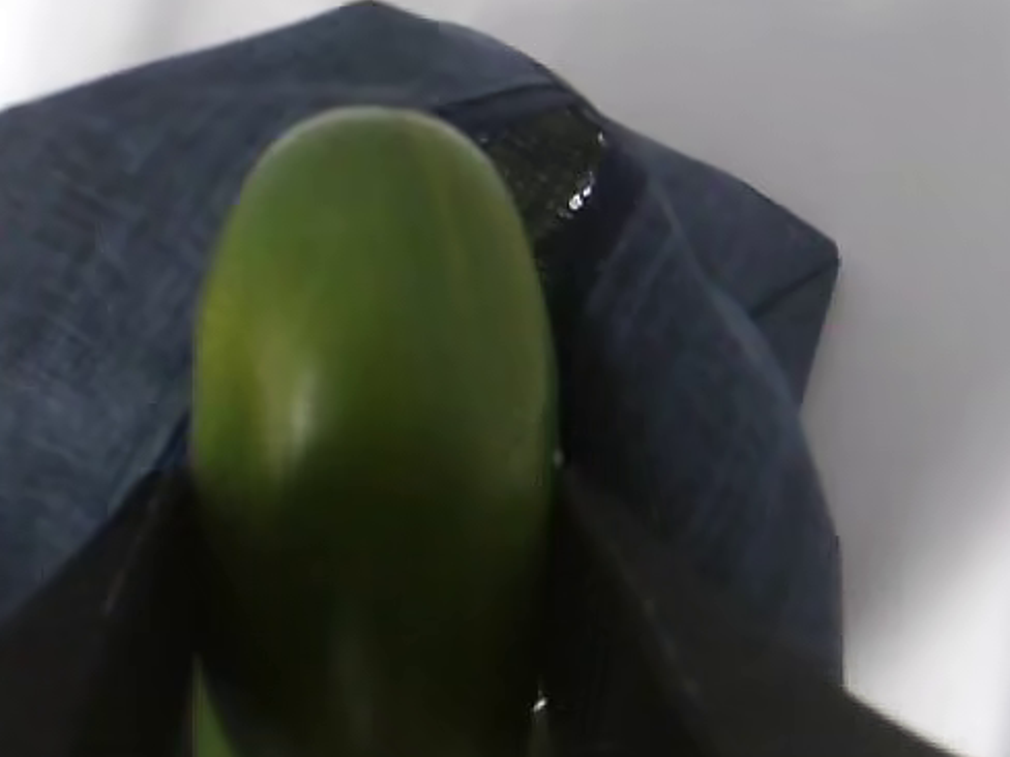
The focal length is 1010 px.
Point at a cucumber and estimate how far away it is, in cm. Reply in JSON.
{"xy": [375, 433], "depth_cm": 9.3}
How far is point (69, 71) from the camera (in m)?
0.45
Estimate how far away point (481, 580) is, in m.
0.10
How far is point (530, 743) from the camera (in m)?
0.11
